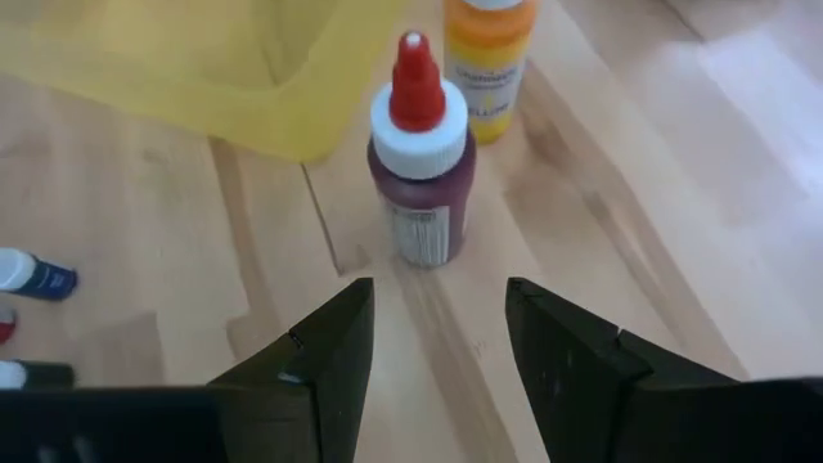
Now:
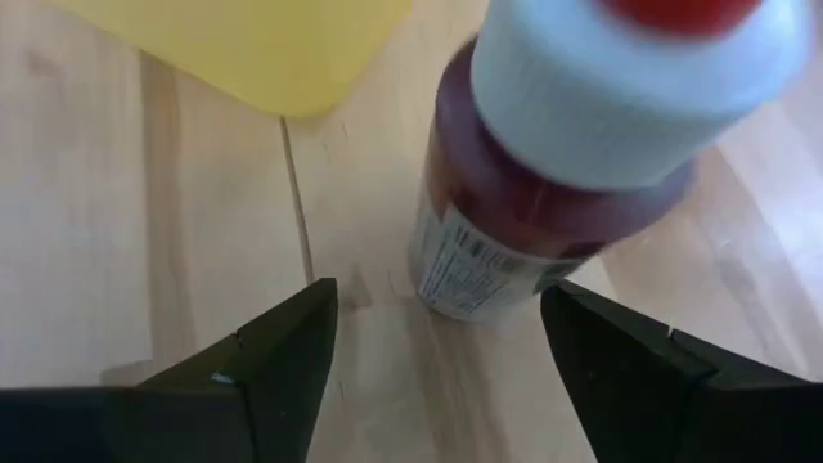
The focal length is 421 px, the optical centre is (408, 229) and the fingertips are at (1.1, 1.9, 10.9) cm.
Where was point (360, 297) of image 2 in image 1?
[364, 260]
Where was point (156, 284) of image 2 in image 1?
[244, 273]
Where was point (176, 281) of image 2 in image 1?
[255, 269]
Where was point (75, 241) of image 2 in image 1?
[191, 255]
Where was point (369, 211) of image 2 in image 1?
[362, 209]
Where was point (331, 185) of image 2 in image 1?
[336, 198]
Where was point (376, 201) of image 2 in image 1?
[365, 202]
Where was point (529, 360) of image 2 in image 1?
[471, 282]
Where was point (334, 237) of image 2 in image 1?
[343, 228]
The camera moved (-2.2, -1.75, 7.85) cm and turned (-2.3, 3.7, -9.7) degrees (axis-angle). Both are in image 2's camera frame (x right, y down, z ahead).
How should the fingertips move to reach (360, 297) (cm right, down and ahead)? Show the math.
In image 1: (364, 260)
Lens distortion: small
With the camera's turn undone = (364, 260) rotated by (2.3, -3.7, 9.7) degrees = (333, 233)
Parallax in y = 233 − 297 = -64 px
Pixels from centre = 233 − 229 = 4 px
Depth = (focal length × move down − pixels from centre × move ahead) / parallax = (421 × (-1.75) − 4 × 7.85) / (-64) = (-736.75 − 31.4) / (-64) = -768.15 / (-64) = 12.0 cm
Right of the camera = (x − centre x) × depth / focal length = (360 − 408) × 12.0 / 421 = -1.4 cm
Down from the camera = (y − centre y) × depth / focal length = (297 − 229) × 12.0 / 421 = 1.9 cm
Offset = (right, down, depth) − fingertips = (-1.4, 1.9, 12.0) − (1.1, 1.9, 10.9) = (-2.5, 0.0, 1.1) cm
Would the fingertips close on that exact spot? maybe
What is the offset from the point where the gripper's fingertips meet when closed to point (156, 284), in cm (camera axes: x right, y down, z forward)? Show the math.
In image 1: (244, 273)
Lens distortion: small
With the camera's turn undone = (244, 273) rotated by (2.3, -3.7, 9.7) degrees = (209, 226)
Parallax in y = 226 − 284 = -58 px
Pixels from centre = 226 − 229 = -3 px
Depth = (focal length × move down − pixels from centre × move ahead) / parallax = (421 × (-1.75) − (-3) × 7.85) / (-58) = (-736.75 − (-23.55)) / (-58) = -713.2 / (-58) = 12.3 cm
Right of the camera = (x − centre x) × depth / focal length = (156 − 408) × 12.3 / 421 = -7.4 cm
Down from the camera = (y − centre y) × depth / focal length = (284 − 229) × 12.3 / 421 = 1.6 cm
Offset = (right, down, depth) − fingertips = (-7.4, 1.6, 12.3) − (1.1, 1.9, 10.9) = (-8.5, -0.3, 1.4) cm
Would the fingertips close on that exact spot? no
